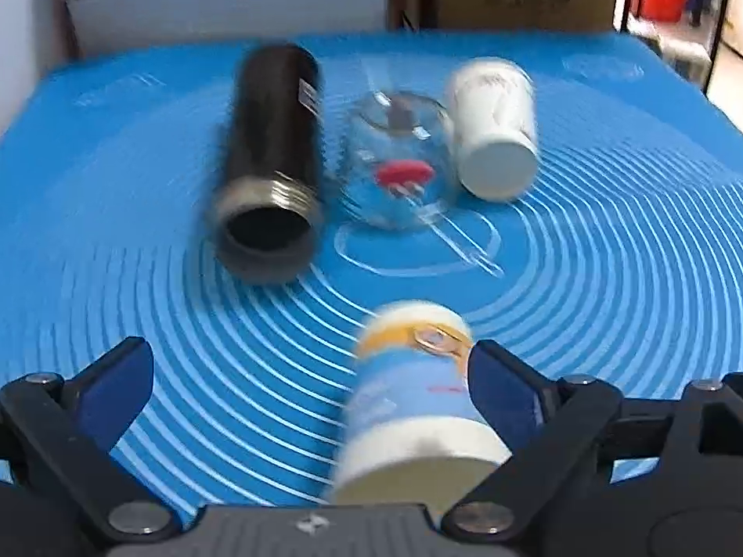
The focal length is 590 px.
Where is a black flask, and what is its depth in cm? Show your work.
Pixel: (273, 159)
Edges: (222, 151), (322, 174)
Span in the image = √((322 - 222)² + (174 - 151)²) = 103 px
Physical span ≈ 5.6 cm
Depth = focal length × physical span / span in the image = 590 × 5.6 / 103 = 32.1 cm
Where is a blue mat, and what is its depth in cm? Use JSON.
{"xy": [665, 261], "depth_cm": 31.0}
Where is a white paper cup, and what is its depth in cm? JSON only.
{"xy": [492, 128], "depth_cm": 34.1}
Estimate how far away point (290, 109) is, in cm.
35.0
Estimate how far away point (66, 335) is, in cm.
28.8
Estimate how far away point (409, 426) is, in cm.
17.3
